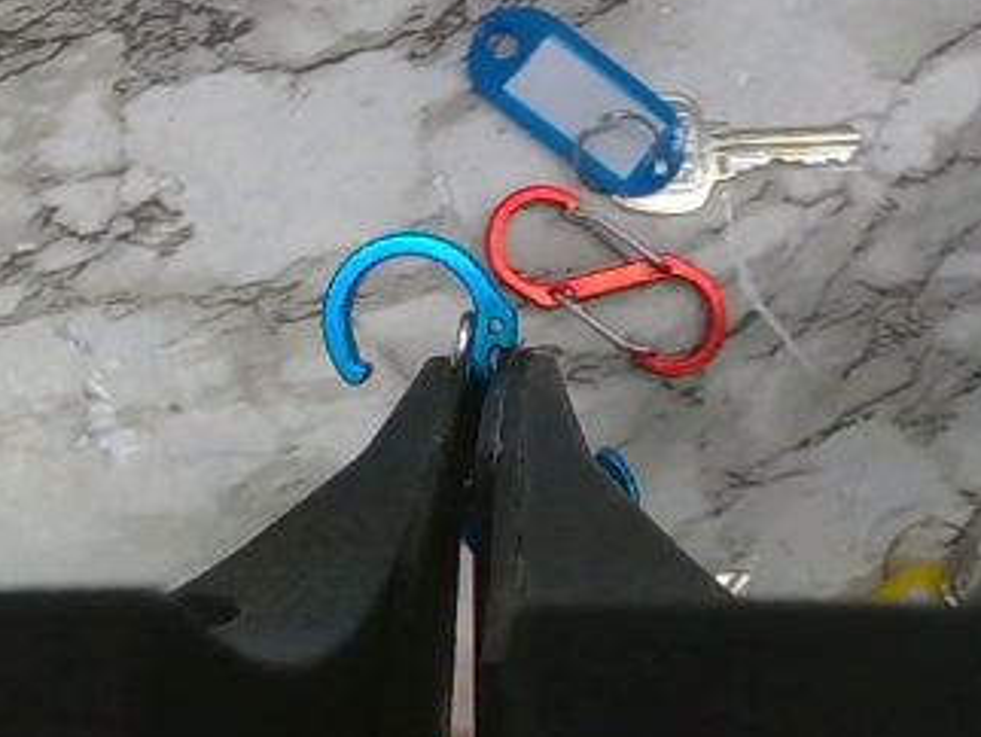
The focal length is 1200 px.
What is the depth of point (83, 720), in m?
0.03
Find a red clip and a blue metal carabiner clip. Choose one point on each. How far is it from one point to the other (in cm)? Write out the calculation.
Red clip: at (647, 266), depth ≈ 23.3 cm
Blue metal carabiner clip: at (492, 339), depth ≈ 14.4 cm
Gap across the image ≈ 2.7 cm
Depth gap = 23.3 - 14.4 = 8.9 cm
Total distance = √(gap across the image² + depth gap²) = √(2.7² + 8.9²) = 9.3 cm
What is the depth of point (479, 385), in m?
0.13
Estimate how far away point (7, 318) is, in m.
0.22
